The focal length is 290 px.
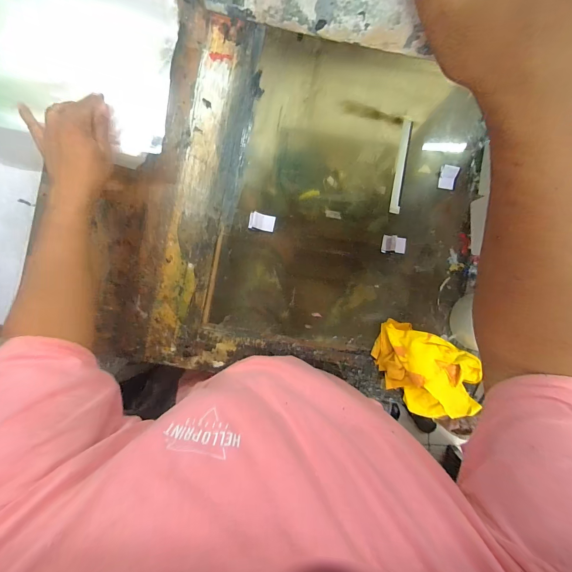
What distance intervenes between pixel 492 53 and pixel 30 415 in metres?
0.434

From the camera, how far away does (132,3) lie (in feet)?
1.554

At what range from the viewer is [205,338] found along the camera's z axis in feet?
1.581

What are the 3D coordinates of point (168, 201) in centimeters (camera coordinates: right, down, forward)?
(-20.0, -14.4, 48.7)

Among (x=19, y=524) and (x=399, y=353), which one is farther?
(x=399, y=353)

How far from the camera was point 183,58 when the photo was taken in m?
0.495

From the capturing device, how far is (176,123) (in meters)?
0.491

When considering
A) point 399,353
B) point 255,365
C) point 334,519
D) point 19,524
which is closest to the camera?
point 19,524

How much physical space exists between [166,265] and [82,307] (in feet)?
0.439

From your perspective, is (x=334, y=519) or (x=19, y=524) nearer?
(x=19, y=524)

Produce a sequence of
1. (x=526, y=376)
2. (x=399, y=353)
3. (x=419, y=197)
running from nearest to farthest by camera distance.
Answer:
(x=526, y=376) < (x=399, y=353) < (x=419, y=197)

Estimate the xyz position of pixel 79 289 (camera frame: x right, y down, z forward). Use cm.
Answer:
(-28.2, 0.5, 39.2)

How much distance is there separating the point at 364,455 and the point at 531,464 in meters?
0.127

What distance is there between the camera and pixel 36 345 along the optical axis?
0.316 meters

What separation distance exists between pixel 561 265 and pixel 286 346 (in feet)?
1.183

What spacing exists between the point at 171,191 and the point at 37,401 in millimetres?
350

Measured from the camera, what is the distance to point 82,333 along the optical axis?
394 mm

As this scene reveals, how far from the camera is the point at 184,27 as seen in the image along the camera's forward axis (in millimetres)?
498

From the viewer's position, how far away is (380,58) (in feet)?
1.645

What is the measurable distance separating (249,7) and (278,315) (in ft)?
1.640

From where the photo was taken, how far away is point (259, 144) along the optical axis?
0.493m

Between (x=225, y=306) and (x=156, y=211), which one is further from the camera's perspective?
(x=225, y=306)

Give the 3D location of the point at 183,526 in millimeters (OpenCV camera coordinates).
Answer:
(-68, 158, 189)
